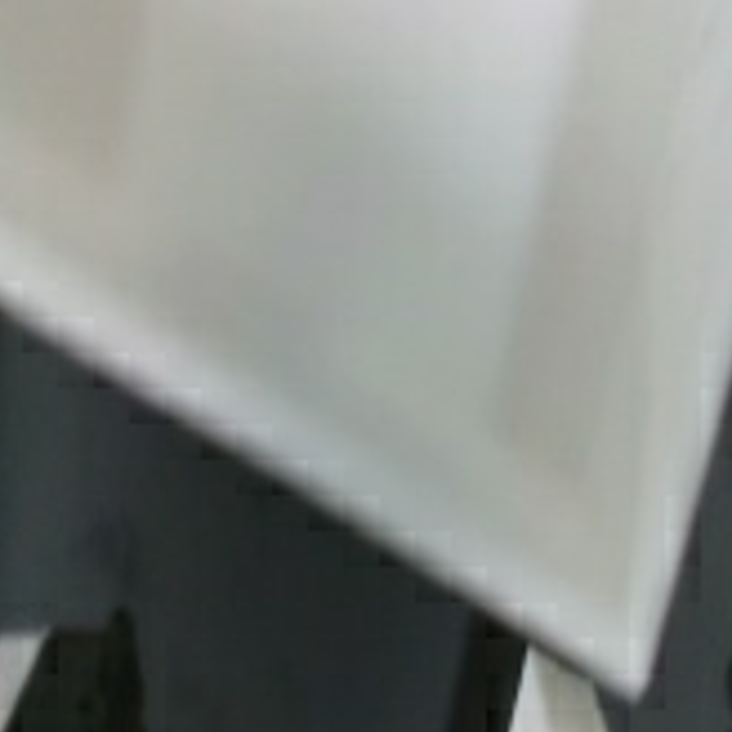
Q1. Distance from camera to point (368, 694): does it exceed 0.37m?
Options: Yes | No
A1. No

Q2. Distance from camera to point (354, 644): does it exceed 0.35m?
Options: No | Yes
A2. No

Q3. Distance from camera to point (729, 448): does it exceed 0.42m?
Options: Yes | No
A3. No

Q4. Distance from camera to point (274, 564): does it exceed 0.13m?
Options: No | Yes
A4. Yes

Q5. Distance from camera to point (194, 618): does it exceed 0.1m?
Options: No | Yes
A5. Yes

Q6. Distance from camera to point (341, 667): does it exceed 0.3m?
Options: Yes | No
A6. No

